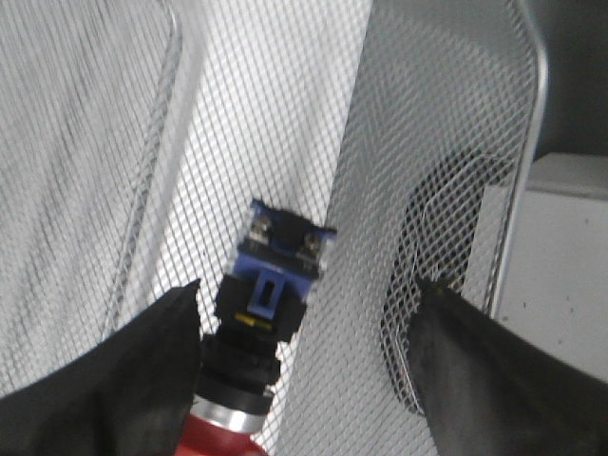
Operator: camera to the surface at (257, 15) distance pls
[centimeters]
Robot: 27
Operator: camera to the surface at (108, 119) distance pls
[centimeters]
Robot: 26
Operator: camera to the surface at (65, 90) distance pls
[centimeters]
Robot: 26
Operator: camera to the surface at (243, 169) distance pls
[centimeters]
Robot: 27
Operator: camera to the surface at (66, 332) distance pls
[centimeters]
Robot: 26
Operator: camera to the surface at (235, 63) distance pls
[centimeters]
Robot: 27
